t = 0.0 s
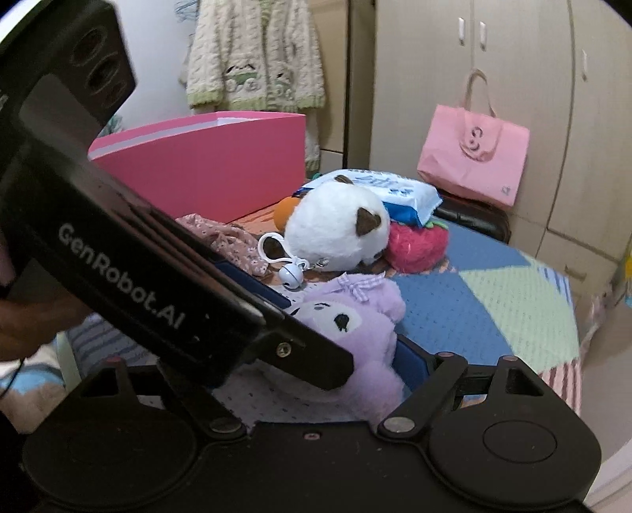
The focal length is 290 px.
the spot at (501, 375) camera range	0.071 m
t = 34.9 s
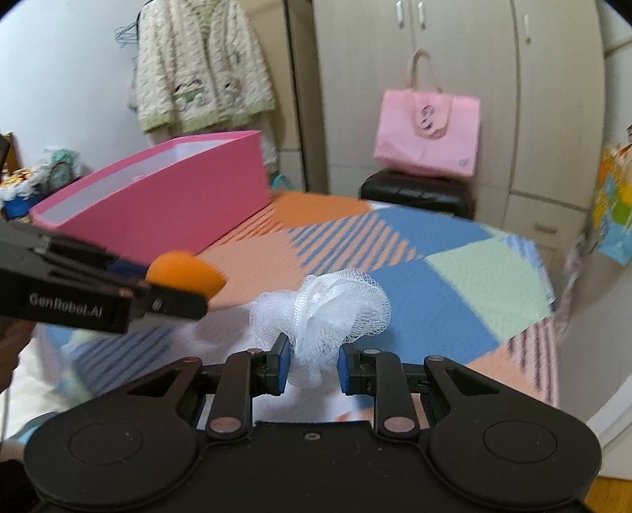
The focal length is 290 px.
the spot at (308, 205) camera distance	0.409 m
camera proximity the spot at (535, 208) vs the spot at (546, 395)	the spot at (546, 395)
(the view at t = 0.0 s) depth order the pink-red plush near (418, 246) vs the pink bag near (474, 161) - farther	the pink bag
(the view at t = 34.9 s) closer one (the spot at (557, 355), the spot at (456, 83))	the spot at (557, 355)
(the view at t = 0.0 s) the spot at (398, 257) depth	0.234 m
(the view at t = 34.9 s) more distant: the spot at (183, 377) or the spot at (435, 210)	the spot at (435, 210)
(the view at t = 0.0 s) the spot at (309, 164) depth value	1.298 m
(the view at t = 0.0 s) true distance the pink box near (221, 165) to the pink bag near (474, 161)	0.747 m
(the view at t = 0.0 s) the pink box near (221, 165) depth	0.278 m
